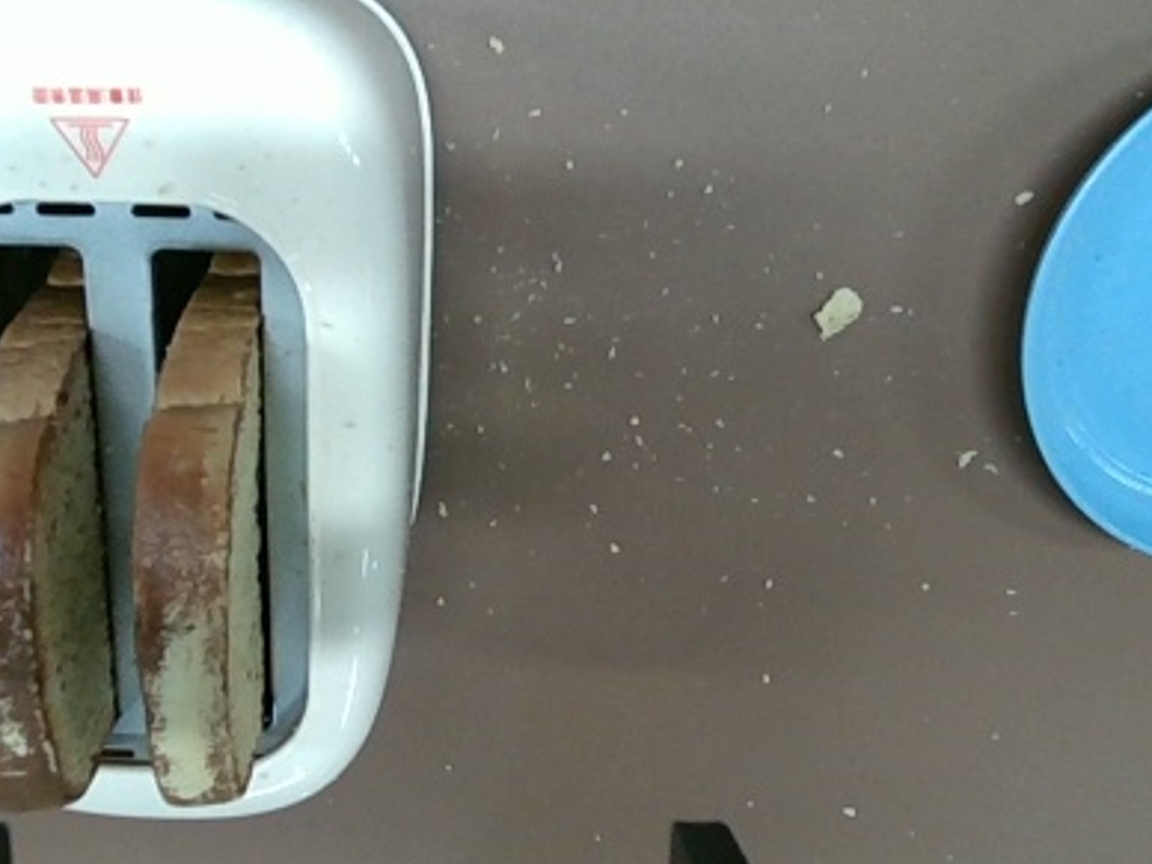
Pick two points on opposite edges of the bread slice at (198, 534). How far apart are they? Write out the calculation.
Actual span: about 11.8 cm
Opposite edges: (198, 286), (198, 803)
Span in the image = 803 - 286 = 517 px
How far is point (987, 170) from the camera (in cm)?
40.8
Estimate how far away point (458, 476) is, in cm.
45.3
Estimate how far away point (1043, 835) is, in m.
0.502
